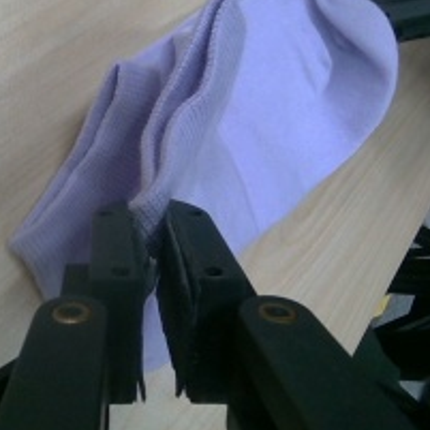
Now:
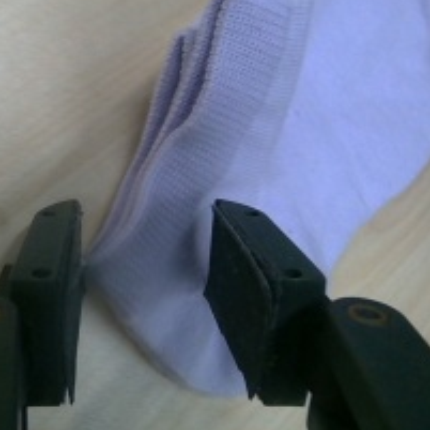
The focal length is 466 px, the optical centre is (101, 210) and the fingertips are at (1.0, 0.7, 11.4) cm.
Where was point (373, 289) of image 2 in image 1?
[287, 290]
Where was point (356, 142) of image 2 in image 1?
[248, 172]
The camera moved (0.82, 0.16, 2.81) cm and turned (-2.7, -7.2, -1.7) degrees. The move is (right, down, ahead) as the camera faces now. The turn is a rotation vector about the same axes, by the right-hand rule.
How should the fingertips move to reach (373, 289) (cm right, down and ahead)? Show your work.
Match in image 1: (287, 290)
Lens distortion: small, but there's too little parallax to triangulate reliably
Depth ≈ 15.6 cm
Right of the camera = (x - centre x) · depth / focal length = (373 - 101) · 15.6 / 466 = 9.1 cm
Down from the camera = (y - centre y) · depth / focal length = (289 - 210) · 15.6 / 466 = 2.6 cm
From the fingertips = (right, down, depth) - fingertips = (9.1, 2.6, 15.6) - (1.0, 0.7, 11.4) = (8.1, 1.9, 4.2) cm
Between the fingers? no
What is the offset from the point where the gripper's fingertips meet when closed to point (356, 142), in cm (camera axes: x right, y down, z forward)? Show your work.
Match in image 1: (248, 172)
Lens distortion: too large to triangulate
Depth ≈ 14.3 cm
Right of the camera = (x - centre x) · depth / focal length = (356 - 101) · 14.3 / 466 = 7.8 cm
Down from the camera = (y - centre y) · depth / focal length = (142 - 210) · 14.3 / 466 = -2.1 cm
From the fingertips = (right, down, depth) - fingertips = (7.8, -2.1, 14.3) - (1.0, 0.7, 11.4) = (6.8, -2.8, 2.9) cm
Between the fingers? no
